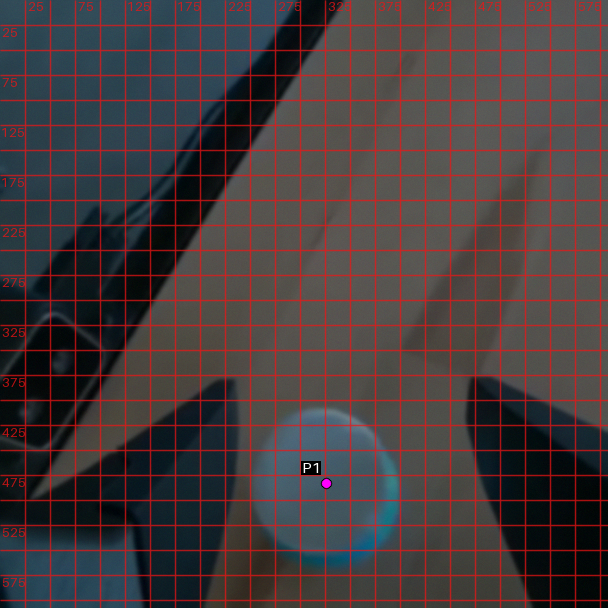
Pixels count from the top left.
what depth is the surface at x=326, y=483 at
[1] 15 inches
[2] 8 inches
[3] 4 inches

3

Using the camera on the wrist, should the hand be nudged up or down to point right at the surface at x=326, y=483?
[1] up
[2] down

2

